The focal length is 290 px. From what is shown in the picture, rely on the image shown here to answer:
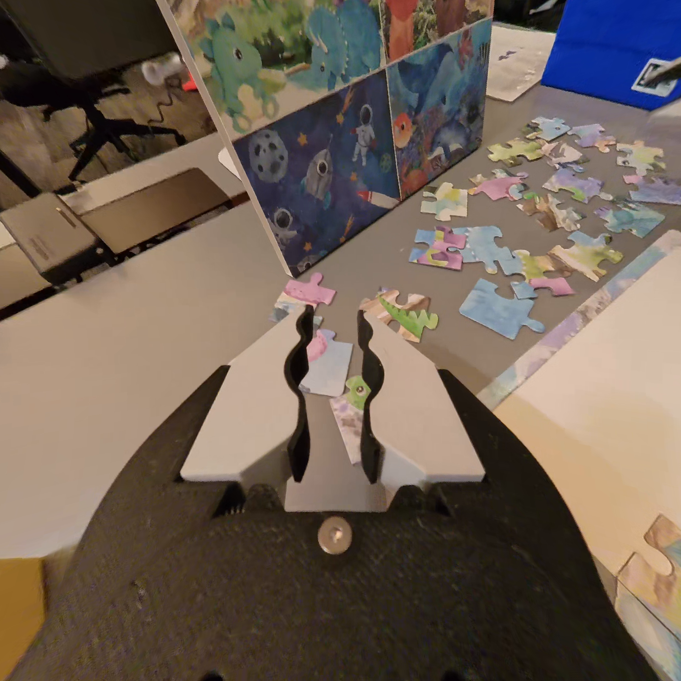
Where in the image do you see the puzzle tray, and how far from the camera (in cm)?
(589, 387), 19.7 cm

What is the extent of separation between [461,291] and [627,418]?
0.138m

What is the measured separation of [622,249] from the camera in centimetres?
25.8

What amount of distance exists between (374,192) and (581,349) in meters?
0.220

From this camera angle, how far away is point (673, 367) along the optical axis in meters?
0.200

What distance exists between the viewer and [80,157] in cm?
153.1

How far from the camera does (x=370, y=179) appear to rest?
0.269m

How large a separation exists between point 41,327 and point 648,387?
47.8 centimetres

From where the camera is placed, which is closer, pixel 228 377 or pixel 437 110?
pixel 228 377

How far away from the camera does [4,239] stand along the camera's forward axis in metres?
0.316

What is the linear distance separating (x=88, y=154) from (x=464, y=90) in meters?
2.087

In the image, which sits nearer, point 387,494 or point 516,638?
point 516,638

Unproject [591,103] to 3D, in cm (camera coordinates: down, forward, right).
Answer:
(-32.7, 39.3, 34.6)

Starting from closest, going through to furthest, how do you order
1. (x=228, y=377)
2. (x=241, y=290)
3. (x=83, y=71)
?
(x=228, y=377) < (x=83, y=71) < (x=241, y=290)

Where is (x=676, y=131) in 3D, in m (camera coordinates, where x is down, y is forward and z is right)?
(-0.253, 0.345, 0.406)

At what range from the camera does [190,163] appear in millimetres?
378

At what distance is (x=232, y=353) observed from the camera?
22.8 cm

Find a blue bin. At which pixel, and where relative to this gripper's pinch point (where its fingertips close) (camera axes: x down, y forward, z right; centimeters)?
(619,48), offset (-35.0, 20.3, 34.7)

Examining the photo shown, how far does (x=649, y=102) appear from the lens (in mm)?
369
